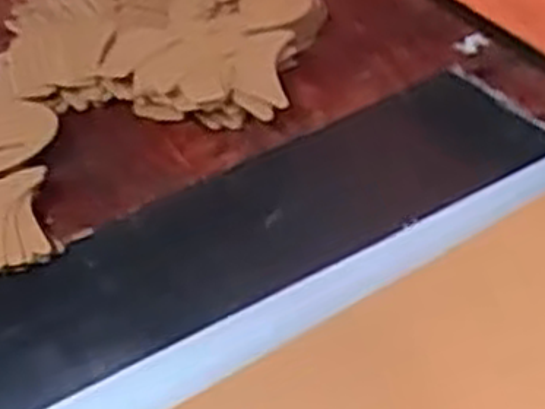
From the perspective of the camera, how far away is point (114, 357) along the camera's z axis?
2.136 feet

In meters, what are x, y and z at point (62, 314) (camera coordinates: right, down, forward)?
(-0.138, 0.072, 0.703)

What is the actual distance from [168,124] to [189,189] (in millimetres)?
89

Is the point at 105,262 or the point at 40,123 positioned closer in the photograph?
the point at 105,262

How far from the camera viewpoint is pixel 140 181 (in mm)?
797

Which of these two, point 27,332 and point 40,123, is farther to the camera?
point 40,123

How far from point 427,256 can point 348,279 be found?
57 millimetres

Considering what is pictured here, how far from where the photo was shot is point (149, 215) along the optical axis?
768 mm

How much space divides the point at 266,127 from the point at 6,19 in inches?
10.66

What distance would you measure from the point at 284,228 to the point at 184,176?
10.3 cm

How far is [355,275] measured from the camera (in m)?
0.690

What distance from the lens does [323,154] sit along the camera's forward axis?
786 mm

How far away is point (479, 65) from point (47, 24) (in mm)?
370

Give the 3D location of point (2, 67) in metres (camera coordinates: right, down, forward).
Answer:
(-0.232, -0.118, 0.920)

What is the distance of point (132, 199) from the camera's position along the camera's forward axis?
78.3 centimetres

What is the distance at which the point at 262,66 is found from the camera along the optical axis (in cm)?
87.3

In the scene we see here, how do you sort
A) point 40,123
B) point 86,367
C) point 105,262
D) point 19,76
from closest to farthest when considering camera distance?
1. point 86,367
2. point 105,262
3. point 40,123
4. point 19,76

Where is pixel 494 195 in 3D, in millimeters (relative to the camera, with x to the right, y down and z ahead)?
(146, -6, 739)

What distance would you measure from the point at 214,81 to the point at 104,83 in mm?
87

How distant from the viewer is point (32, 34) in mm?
936

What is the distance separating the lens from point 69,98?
86.6 cm

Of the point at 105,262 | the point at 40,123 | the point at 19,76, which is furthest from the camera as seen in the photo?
the point at 19,76

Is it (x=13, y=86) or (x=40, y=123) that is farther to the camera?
(x=13, y=86)
